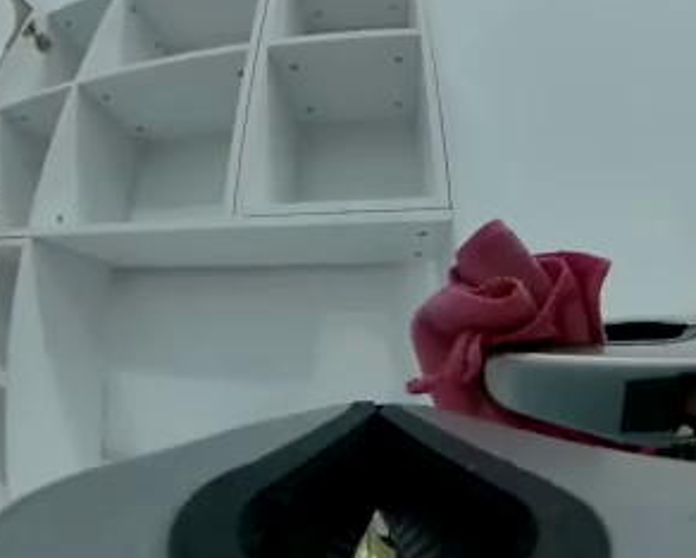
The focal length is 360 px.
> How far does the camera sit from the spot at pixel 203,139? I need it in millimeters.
Roughly 770 millimeters from the viewpoint.
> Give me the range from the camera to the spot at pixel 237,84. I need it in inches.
It's roughly 23.7 inches from the lens.
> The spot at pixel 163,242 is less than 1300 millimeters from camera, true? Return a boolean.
True
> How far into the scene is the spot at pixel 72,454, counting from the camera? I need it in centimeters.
The depth is 58.8 centimeters.
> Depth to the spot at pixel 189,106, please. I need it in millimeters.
That's 664 millimeters.
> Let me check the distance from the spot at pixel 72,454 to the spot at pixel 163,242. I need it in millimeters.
I get 477 millimeters.
